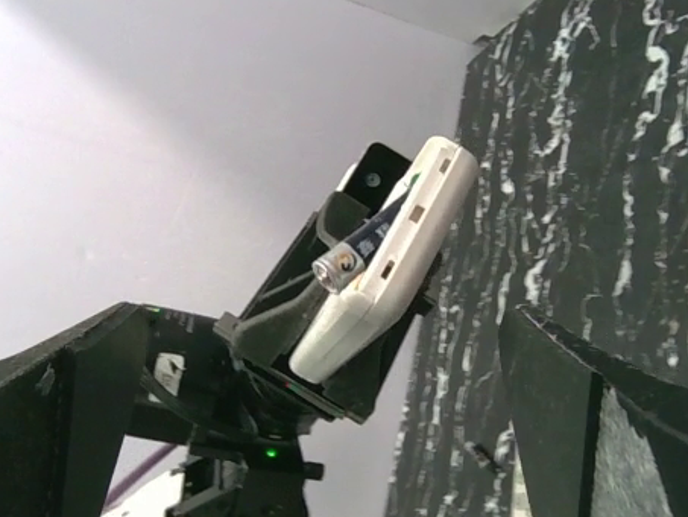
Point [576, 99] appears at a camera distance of 24.2 in.
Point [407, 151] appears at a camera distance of 35.4 in.
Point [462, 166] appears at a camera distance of 6.6 in.
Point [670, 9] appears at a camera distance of 20.1 in.
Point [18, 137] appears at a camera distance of 30.1 in.
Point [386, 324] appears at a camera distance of 6.5 in.
